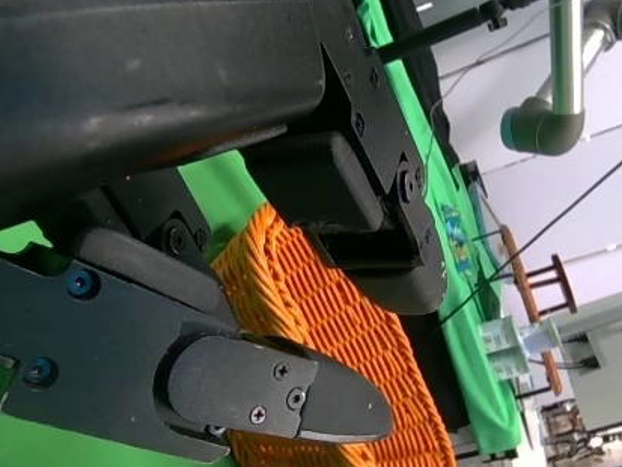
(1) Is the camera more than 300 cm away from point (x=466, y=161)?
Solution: No.
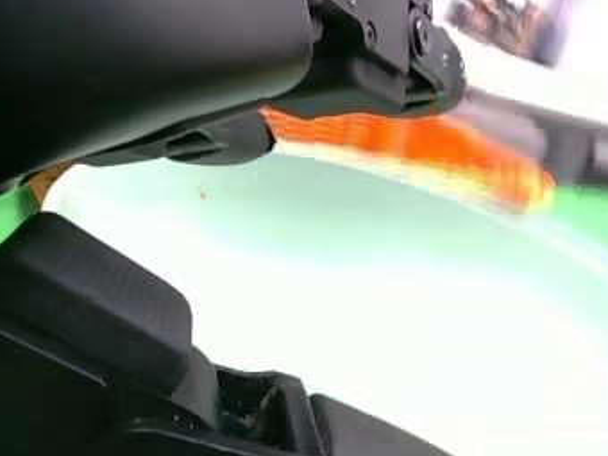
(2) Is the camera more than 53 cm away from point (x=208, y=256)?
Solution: No.
